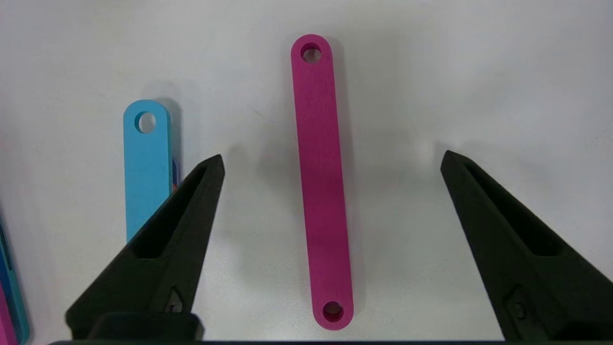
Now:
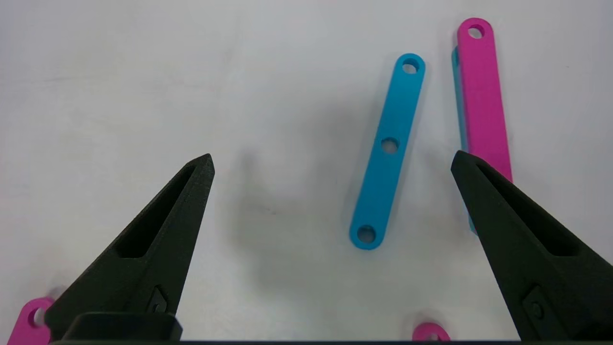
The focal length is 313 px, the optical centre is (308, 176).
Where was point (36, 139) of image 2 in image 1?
out of view
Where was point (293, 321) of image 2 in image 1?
[164, 69]
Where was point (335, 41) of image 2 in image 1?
out of view
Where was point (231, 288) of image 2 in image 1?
[93, 49]
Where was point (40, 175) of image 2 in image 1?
out of view
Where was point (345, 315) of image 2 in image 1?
[218, 52]
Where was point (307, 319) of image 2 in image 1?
[179, 65]
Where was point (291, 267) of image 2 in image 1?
[153, 14]
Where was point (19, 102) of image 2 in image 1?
out of view
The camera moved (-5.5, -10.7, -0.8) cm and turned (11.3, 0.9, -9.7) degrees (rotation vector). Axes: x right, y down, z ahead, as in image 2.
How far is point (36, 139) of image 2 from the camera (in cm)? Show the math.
Match in image 1: out of view, so can't triangulate
Estimated depth ≈ 18.6 cm
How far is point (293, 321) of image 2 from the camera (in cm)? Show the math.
Match in image 1: (164, 69)
Lens distortion: small
Without the rotation = (164, 69) rotated by (-11.3, -0.9, 9.7) degrees = (180, 112)
Disparity in y = 112 - 321 = -209 px
Pixels from centre = 112 - 176 = -64 px
Depth = (focal length × move down - pixels from centre × move ahead) / disparity = (313 × (-10.7) - (-64) × (-0.8)) / (-209) = (-3349.1 - 51.2) / (-209) = -3400.3 / (-209) = 16.3 cm
